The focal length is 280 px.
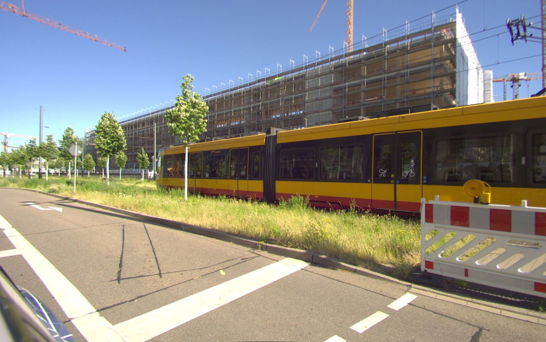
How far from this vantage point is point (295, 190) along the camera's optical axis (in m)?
11.4

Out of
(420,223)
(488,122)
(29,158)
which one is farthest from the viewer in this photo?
(29,158)

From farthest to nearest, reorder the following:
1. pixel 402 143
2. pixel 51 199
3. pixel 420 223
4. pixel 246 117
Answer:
1. pixel 246 117
2. pixel 51 199
3. pixel 402 143
4. pixel 420 223

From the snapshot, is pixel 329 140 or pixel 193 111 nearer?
pixel 329 140

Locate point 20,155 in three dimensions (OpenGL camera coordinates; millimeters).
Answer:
(-40559, 2365, -46408)

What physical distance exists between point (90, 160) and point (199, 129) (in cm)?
7163

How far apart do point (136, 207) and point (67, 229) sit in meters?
3.02

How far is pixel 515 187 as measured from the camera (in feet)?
22.3

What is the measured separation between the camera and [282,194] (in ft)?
39.6

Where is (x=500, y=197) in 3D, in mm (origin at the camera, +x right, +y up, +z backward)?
(5704, -667, -6976)

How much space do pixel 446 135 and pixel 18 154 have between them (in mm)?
59892

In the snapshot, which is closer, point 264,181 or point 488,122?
point 488,122

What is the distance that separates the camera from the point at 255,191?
528 inches

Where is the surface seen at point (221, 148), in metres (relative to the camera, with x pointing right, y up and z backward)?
(-2.54, 1.12, -15.24)

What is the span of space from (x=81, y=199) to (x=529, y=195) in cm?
1611

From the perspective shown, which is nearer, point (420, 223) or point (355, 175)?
point (420, 223)

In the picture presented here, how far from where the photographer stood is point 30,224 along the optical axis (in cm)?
760

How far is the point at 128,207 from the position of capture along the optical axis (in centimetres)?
1022

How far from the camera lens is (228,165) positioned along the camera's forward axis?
1501 centimetres

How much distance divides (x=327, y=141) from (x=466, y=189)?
15.1 ft

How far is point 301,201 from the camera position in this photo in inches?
399

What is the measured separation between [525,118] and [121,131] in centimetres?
2147

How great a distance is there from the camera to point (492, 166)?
23.6 ft
